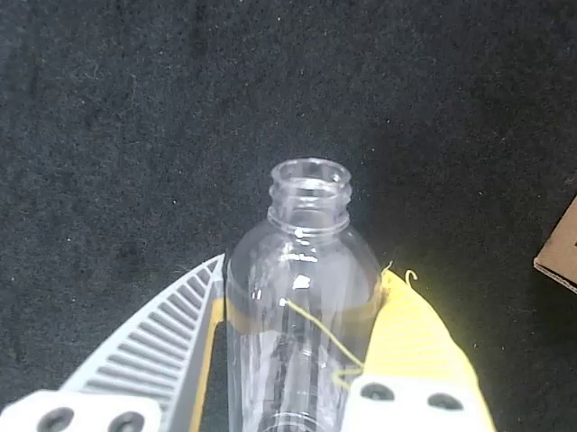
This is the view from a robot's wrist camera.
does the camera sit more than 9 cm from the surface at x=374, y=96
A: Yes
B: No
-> A
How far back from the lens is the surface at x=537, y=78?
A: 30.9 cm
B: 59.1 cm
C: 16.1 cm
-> C
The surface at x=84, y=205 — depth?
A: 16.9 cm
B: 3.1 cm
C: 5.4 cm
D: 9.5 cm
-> A
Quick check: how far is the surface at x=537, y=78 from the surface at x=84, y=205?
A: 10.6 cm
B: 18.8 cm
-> B
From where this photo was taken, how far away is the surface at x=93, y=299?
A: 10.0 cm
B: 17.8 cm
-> B
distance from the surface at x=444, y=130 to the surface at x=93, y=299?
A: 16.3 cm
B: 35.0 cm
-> A
